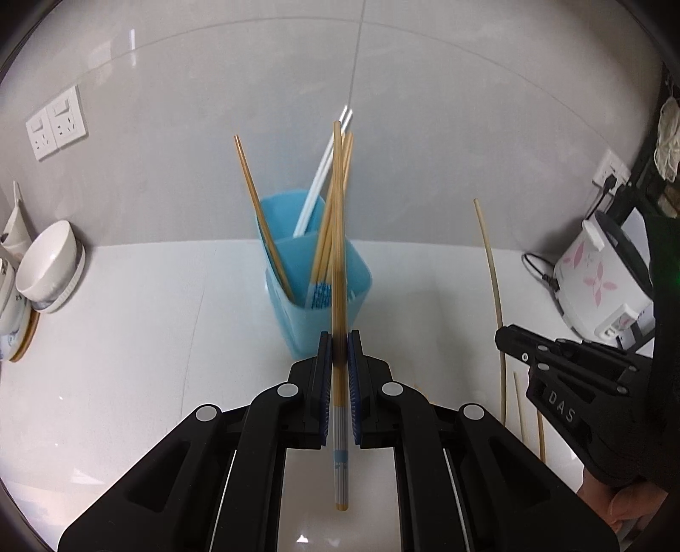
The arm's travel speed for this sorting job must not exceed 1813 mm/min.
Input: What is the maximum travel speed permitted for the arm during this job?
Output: The maximum permitted travel speed is 1813 mm/min.
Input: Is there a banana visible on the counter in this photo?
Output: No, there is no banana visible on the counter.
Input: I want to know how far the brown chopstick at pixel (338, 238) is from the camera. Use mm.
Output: 138
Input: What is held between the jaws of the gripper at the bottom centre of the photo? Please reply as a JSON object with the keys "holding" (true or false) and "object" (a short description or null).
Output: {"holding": true, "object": "a thin wooden stick resembling a chopstick"}
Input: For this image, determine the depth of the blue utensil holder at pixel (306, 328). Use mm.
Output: 230
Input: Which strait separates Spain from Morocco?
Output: The Strait of Gibraltar
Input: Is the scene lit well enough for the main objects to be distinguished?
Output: Yes, the scene is lit well enough for the main objects to be clearly distinguished.
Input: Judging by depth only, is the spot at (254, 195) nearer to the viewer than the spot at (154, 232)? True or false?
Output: True
